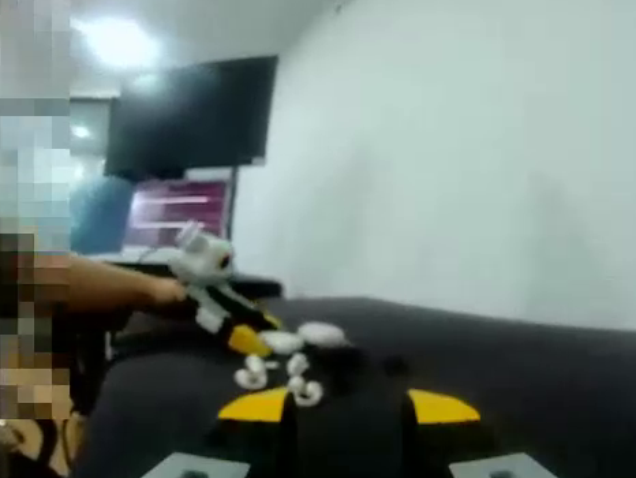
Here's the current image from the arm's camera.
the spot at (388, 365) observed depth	28.2 cm.
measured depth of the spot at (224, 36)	169.8 cm.
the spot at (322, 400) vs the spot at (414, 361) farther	The spot at (414, 361).
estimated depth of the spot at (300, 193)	133.4 cm.
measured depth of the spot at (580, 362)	20.1 cm.
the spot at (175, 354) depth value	28.6 cm.
